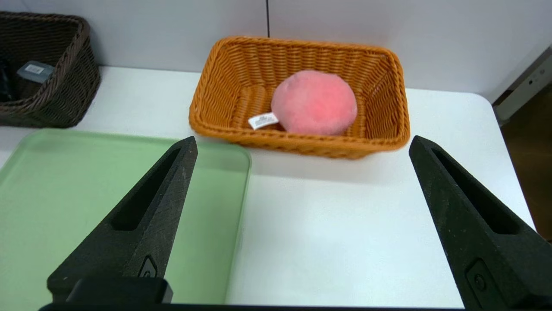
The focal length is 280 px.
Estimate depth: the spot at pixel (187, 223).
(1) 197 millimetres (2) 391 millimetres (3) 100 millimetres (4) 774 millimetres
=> (2) 391 millimetres
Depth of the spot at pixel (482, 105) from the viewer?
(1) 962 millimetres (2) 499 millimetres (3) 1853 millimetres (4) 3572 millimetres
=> (2) 499 millimetres
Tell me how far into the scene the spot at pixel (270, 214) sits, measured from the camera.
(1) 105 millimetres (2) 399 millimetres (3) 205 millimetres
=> (2) 399 millimetres
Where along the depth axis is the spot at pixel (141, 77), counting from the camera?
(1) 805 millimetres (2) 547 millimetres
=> (2) 547 millimetres
